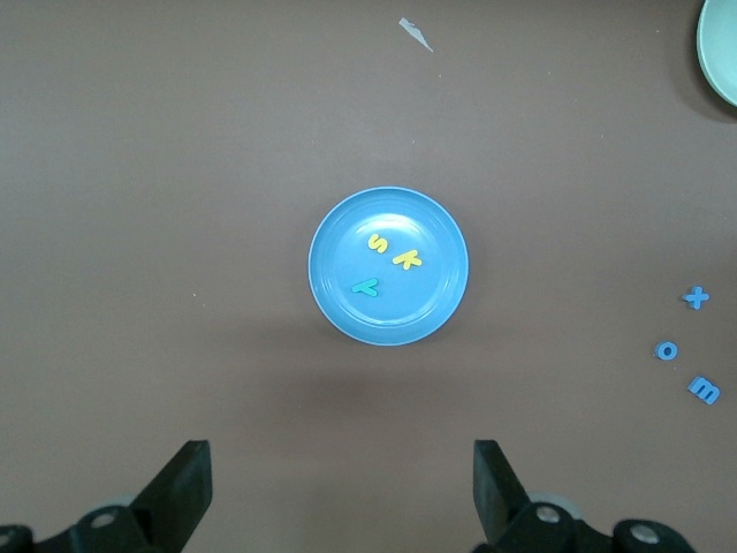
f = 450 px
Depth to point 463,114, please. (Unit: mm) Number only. 554
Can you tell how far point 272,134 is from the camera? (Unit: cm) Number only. 55.7
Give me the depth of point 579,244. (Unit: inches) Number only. 22.6
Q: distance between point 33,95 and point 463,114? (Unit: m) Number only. 0.535
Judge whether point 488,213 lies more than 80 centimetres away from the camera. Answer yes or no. No.
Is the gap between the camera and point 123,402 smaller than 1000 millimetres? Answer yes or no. Yes.
